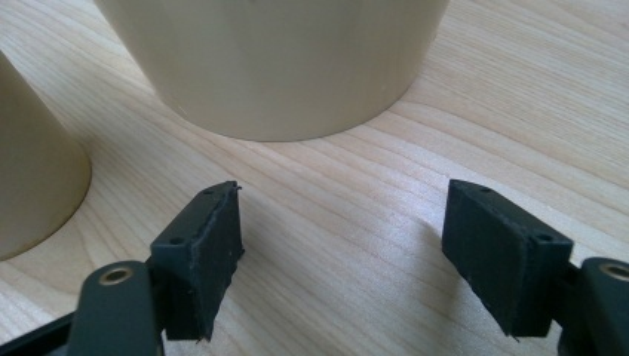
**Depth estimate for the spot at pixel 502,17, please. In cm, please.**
16.6 cm

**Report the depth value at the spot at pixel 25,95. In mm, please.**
94 mm

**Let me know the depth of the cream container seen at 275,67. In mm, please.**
93 mm

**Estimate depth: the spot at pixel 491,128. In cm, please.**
12.9 cm

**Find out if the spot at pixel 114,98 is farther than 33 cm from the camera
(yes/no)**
no

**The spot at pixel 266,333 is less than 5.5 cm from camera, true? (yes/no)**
no

